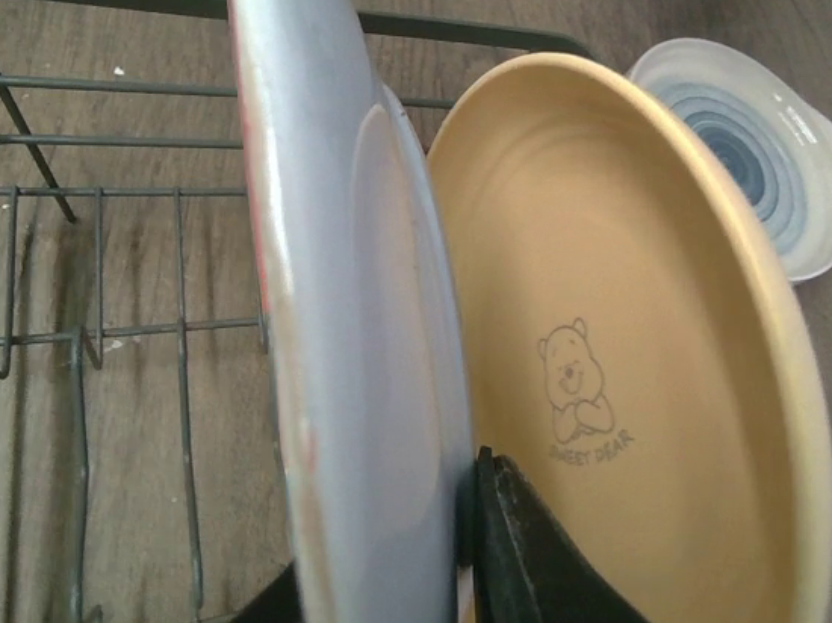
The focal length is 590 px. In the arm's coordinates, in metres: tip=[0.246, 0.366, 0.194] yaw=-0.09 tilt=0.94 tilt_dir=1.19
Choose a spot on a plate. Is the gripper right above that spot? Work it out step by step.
Plate: at (670, 309)
Spot straight below the gripper: (437, 491)
Offset right in the picture ~ 0.065 m
Offset up in the picture ~ 0.045 m
Picture right, in the arm's axes = (cos(yaw), sin(yaw)) = (cos(-0.09), sin(-0.09)) = (0.996, -0.090)
Picture up, in the arm's axes = (-sin(yaw), cos(yaw)) = (0.090, 0.996)
Move = offset right * picture right + offset up * picture up = 0.065 * (0.996, -0.090) + 0.045 * (0.090, 0.996) = (0.069, 0.039) m
Goal = tip + move = (0.246, 0.366) + (0.069, 0.039) = (0.315, 0.405) m
Distance to move = sqrt(0.069**2 + 0.039**2) = 0.079 m
Lined up (within 0.02 m)? 0.079 >= 0.02, so no
